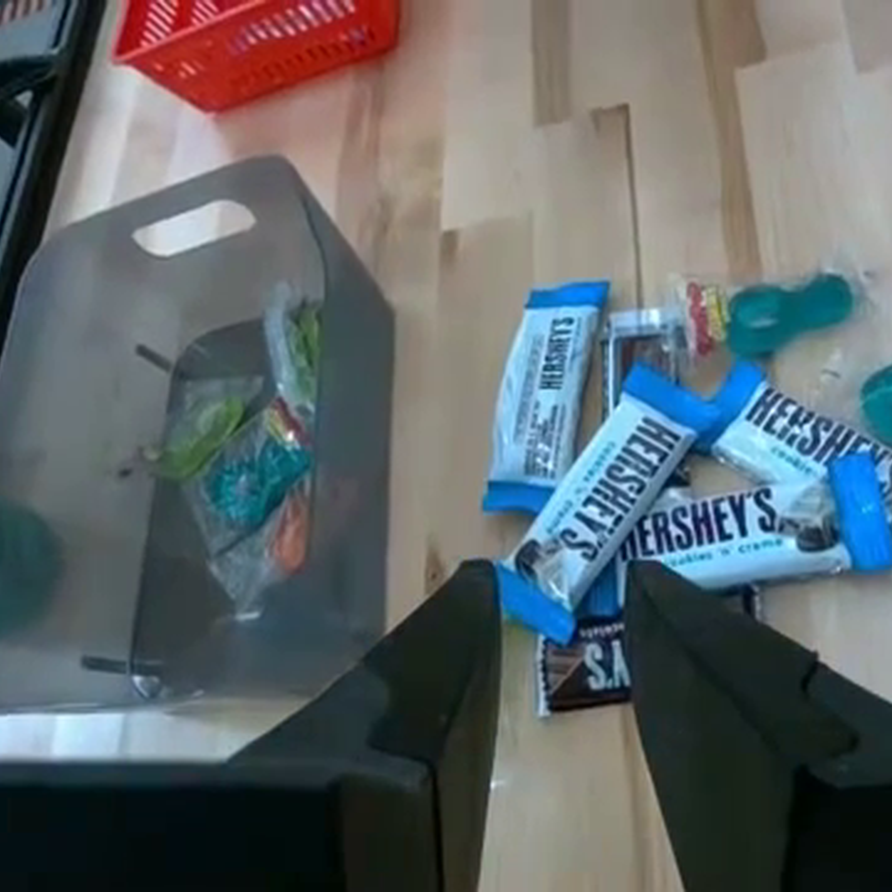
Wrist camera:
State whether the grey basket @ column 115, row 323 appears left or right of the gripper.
left
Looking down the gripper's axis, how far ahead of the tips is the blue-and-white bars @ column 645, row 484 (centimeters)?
approx. 14.3 cm
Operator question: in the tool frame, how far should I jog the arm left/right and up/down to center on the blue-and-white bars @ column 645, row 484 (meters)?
right: 0.039 m; down: 0.042 m
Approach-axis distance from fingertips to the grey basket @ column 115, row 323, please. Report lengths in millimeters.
approx. 263 mm
